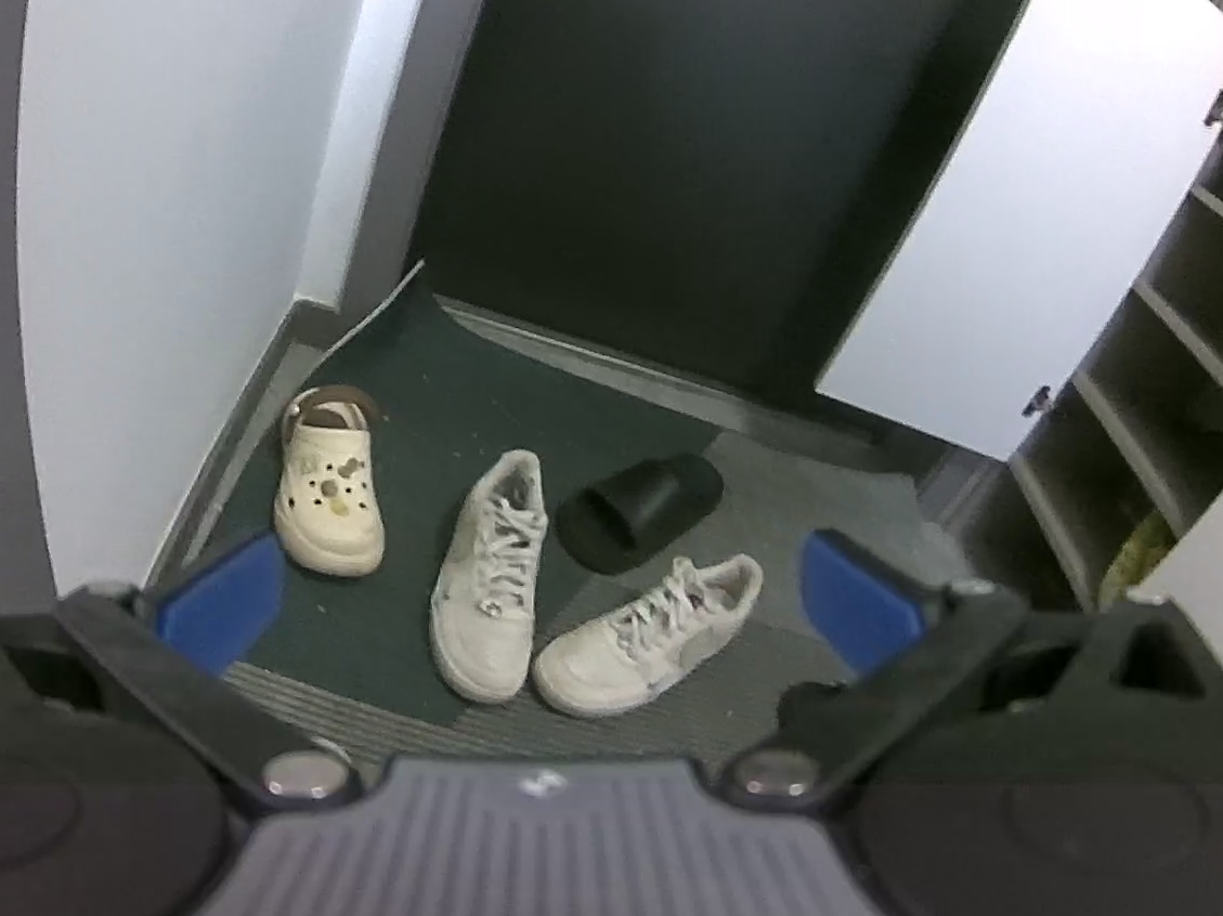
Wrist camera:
Along the horizontal axis of the image, is the white sneaker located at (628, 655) left or right of the shoe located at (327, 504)?
right
Imagine someone sliding the shoe over to the black slide. Right or left, in the image?
right
Hey, can you tell me if the black slide is wider than 80 mm? Yes or no?
yes
Which vertical direction in the frame gets the white sneaker over to the shoe?
up
